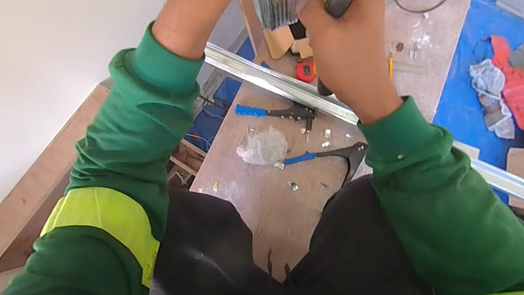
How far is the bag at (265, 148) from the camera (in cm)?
70.7
